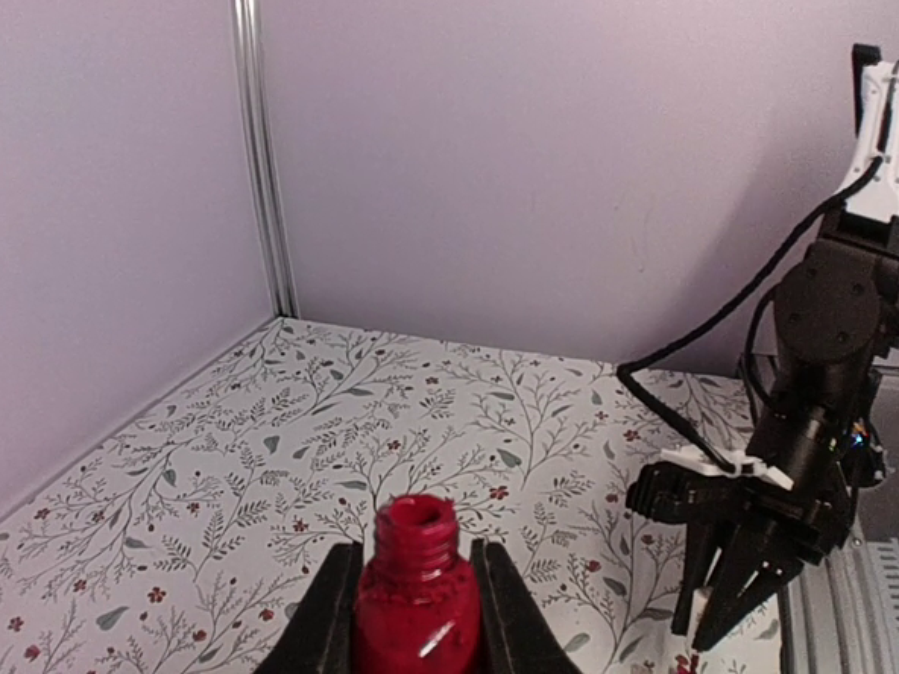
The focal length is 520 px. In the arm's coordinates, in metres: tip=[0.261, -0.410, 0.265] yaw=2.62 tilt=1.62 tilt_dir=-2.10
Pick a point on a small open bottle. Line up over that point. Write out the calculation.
Small open bottle: pixel (416, 621)
Spot straight below the gripper: below the image
Gap right in the image ≈ 0.001 m
Gap up in the image ≈ -0.026 m, after correcting for the viewing angle (in raw pixels, the point is above the landing spot)
Image right, in the arm's axes = (cos(yaw), sin(yaw)) = (cos(2.62), sin(2.62)) = (-0.867, 0.498)
Image up, in the arm's axes = (-sin(yaw), cos(yaw)) = (-0.498, -0.867)
Move = gap right × image right + gap up × image up = 0.001 × (-0.867, 0.498) + (-0.026) × (-0.498, -0.867) = (0.012, 0.023) m
New position = tip + move = (0.261, -0.410) + (0.012, 0.023) = (0.273, -0.387) m
Distance to move = √(0.012² + 0.023²) = 0.026 m
Lined up to begin with (within 0.02 m)? 0.026 ≥ 0.02, so no
